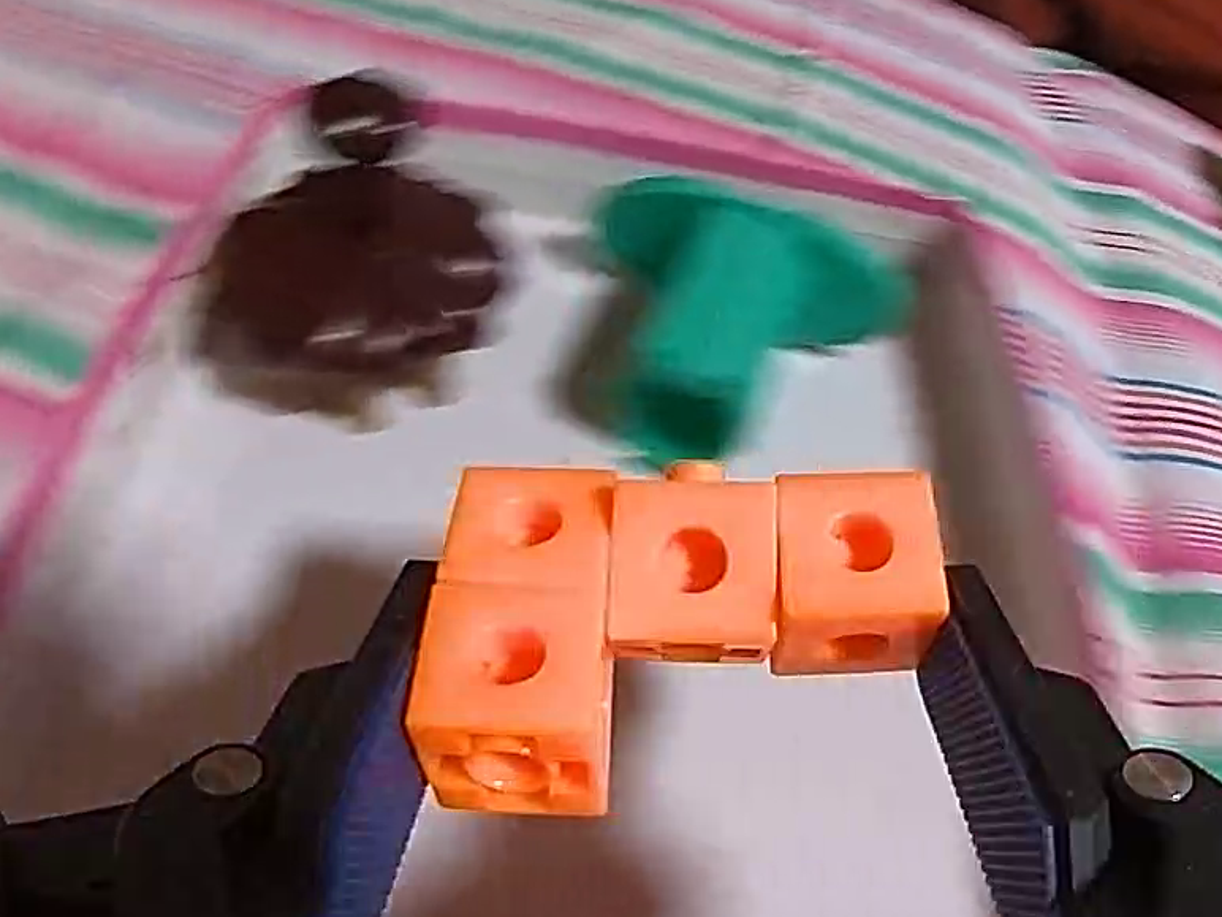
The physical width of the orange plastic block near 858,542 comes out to 2 centimetres.
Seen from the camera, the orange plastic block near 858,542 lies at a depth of 11 centimetres.
